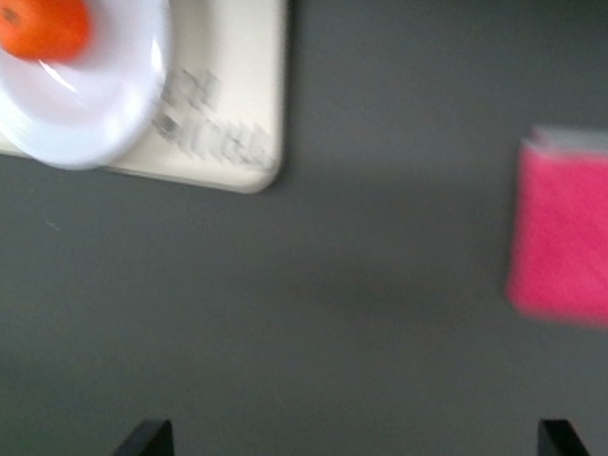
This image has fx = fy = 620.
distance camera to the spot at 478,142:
16.5 inches.
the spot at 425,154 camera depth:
17.2 inches.
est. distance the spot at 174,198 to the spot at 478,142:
10.4 inches.
